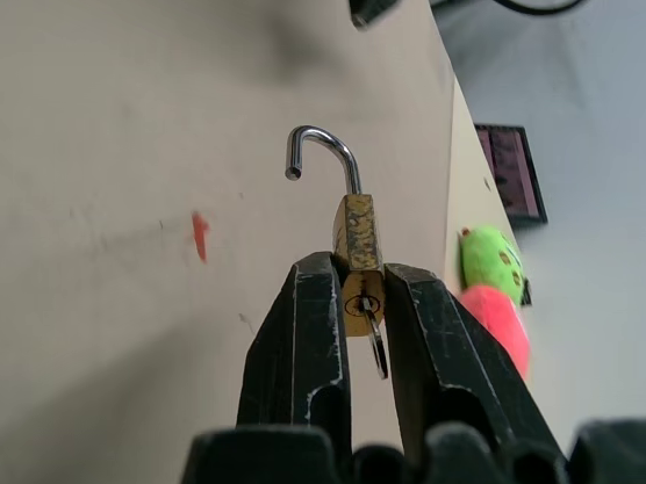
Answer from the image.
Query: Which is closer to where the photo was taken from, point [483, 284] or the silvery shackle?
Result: The silvery shackle, it seems.
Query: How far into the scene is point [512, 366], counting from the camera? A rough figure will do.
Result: The camera is 3 inches from point [512, 366].
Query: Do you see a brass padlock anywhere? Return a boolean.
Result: true
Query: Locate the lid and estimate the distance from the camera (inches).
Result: I can't tell, because I don't see any lid.
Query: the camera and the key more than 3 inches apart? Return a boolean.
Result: true
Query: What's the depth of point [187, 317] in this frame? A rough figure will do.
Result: 6 inches from the camera.
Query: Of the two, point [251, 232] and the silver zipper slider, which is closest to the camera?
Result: I can't spot any silver zipper slider.
